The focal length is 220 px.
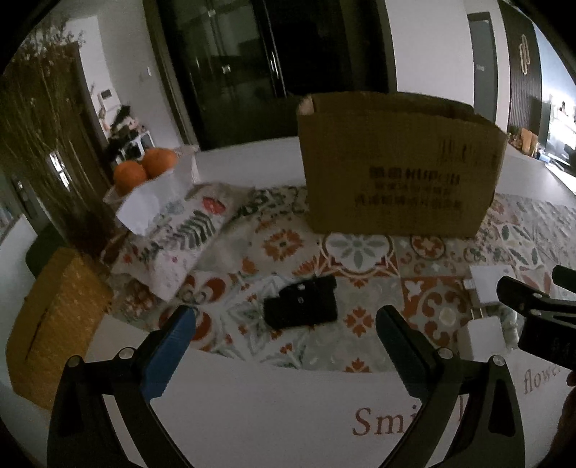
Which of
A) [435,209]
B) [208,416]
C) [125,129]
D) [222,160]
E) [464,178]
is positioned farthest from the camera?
[125,129]

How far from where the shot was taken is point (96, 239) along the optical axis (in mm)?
317

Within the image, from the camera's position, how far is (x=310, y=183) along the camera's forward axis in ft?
0.740

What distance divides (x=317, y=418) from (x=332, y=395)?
23mm

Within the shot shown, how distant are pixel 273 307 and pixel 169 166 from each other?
358 mm

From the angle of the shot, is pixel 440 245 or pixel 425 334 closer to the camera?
pixel 425 334

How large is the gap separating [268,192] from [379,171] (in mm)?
221

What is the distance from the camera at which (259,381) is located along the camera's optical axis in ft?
0.538

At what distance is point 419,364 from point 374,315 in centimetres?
13.4

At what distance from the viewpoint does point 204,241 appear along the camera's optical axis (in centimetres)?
27.0

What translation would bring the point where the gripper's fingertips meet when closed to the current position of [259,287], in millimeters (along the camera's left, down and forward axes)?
(28, 11, 106)

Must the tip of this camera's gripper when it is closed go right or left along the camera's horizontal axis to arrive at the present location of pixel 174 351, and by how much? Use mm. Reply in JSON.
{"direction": "left", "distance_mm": 48}

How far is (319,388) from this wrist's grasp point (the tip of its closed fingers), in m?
0.089

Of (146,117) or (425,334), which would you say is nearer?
(425,334)

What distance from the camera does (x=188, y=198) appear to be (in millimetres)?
281

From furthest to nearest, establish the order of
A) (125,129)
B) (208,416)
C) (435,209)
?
1. (125,129)
2. (435,209)
3. (208,416)

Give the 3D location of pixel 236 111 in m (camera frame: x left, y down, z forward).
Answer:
(0.358, -0.979, 1.381)

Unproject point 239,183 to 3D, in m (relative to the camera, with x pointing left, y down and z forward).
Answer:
(0.092, -0.123, 0.425)

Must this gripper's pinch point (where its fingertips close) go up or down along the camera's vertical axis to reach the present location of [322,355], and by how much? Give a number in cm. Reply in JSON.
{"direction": "down", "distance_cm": 6.0}

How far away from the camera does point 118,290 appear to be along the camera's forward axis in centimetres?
27.2

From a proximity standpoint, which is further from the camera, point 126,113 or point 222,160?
point 126,113

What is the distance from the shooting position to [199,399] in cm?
15.5

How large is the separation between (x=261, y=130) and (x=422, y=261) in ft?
5.140

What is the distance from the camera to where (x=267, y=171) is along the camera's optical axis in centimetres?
44.1

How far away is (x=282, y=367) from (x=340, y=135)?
21.1 cm

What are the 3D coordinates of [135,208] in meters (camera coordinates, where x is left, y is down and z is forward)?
(0.183, -0.045, 0.223)

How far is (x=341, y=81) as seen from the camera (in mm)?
1163
